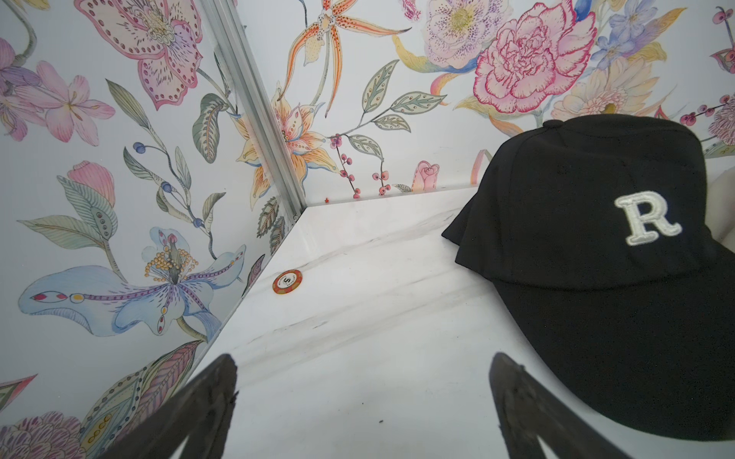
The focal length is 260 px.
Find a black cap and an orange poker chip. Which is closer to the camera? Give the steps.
Black cap: pixel (580, 227), depth ~ 19.3 cm
Orange poker chip: pixel (287, 281), depth ~ 33.6 cm
Compare the depths: 19.3 < 33.6
Answer: black cap
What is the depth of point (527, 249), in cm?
22.1
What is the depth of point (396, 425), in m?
0.18
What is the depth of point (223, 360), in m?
0.09
